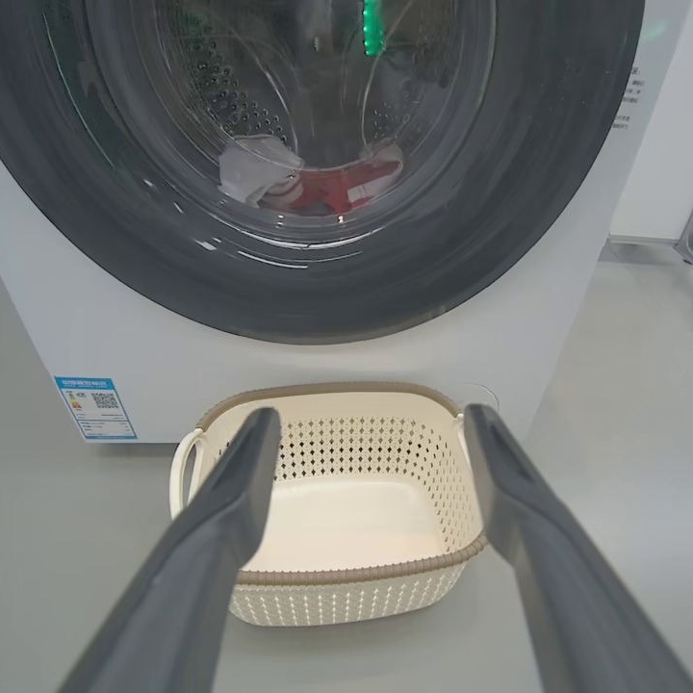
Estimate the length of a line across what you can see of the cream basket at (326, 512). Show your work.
Actual span ≈ 21.9 cm
Edges: (311, 385), (339, 623)
Span in pixels = √((339 - 311)² + (623 - 385)²) = 240 px
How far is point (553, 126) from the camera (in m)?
0.33
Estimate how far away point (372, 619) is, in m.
0.44
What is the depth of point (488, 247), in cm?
37.3
